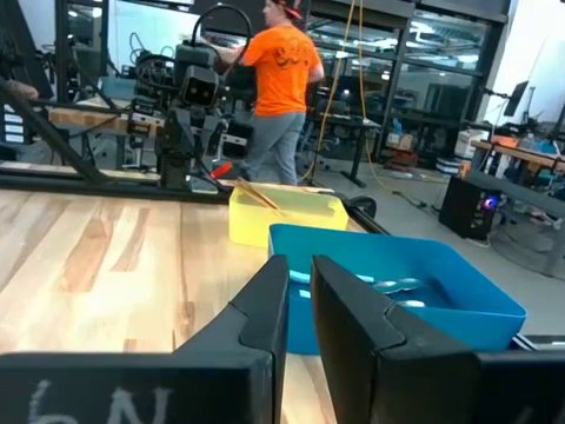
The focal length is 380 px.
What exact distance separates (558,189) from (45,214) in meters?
3.898

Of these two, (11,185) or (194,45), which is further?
(11,185)

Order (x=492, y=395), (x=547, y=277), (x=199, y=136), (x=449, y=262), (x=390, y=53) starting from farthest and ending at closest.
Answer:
1. (x=390, y=53)
2. (x=547, y=277)
3. (x=199, y=136)
4. (x=449, y=262)
5. (x=492, y=395)

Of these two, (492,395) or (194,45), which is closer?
(492,395)

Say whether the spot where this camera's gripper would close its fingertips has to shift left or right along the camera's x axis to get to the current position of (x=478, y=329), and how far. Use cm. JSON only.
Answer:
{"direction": "right", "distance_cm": 18.1}

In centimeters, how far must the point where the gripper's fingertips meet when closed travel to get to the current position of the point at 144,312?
33.6

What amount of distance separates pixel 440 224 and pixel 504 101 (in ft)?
5.922

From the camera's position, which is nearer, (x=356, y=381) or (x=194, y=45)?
(x=356, y=381)

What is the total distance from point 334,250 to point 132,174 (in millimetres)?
530

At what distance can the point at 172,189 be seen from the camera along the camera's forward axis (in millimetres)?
743

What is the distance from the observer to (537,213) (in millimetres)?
3526

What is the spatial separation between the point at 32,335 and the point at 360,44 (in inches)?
180.68

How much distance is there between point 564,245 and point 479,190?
74.5 cm

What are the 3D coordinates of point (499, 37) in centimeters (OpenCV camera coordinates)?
(267.6, -215.6, 474.5)

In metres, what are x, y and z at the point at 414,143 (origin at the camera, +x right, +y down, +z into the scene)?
(1.870, -0.977, 5.466)

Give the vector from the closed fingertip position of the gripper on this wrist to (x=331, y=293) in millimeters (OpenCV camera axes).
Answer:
(3, 1, -24)

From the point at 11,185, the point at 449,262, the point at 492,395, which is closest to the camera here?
the point at 492,395

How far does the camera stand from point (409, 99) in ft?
16.633

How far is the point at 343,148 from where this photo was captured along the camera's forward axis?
520.0 centimetres

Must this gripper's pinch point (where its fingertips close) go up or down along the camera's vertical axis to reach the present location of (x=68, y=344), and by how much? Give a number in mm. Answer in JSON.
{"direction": "down", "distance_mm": 100}

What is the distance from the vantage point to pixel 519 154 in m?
3.268

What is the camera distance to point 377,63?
458.8 cm

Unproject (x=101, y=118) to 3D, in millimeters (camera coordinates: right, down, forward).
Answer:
(-795, -412, 1655)

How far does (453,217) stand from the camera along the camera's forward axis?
3613 mm

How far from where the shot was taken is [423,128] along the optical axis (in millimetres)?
5341

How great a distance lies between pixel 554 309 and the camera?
2.405 meters

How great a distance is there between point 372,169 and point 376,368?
5.543 m
